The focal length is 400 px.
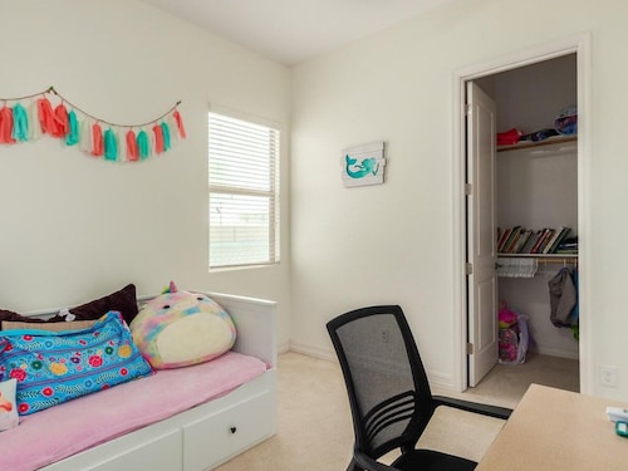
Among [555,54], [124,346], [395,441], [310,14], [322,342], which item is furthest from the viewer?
[322,342]

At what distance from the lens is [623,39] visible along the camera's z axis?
2.24m

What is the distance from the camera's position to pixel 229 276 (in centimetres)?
339

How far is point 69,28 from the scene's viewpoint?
8.13ft

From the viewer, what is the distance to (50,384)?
5.73 feet

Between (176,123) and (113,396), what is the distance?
1.98m

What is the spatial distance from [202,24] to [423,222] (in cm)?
230

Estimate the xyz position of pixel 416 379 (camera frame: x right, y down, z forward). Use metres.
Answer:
(0.35, 0.49, 1.33)

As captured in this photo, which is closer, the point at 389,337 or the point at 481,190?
the point at 389,337

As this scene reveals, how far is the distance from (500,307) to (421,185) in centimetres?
167

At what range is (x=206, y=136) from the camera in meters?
3.23

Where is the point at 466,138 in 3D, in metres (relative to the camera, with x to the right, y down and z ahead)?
(1.11, -0.70, 2.90)

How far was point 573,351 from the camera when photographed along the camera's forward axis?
358 centimetres

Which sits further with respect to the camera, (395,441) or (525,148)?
(525,148)

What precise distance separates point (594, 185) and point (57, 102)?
3.23 m

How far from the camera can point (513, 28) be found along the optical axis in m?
2.62

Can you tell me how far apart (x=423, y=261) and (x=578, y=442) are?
214cm

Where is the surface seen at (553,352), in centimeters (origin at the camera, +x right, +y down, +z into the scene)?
(225, 110, 370)

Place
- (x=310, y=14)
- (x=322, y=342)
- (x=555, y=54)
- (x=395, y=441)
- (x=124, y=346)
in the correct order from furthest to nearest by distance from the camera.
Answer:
1. (x=322, y=342)
2. (x=310, y=14)
3. (x=555, y=54)
4. (x=124, y=346)
5. (x=395, y=441)

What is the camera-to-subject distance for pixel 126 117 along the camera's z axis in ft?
9.05

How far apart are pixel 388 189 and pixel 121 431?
2438mm

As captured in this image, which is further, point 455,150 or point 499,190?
point 499,190

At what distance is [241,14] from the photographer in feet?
9.84
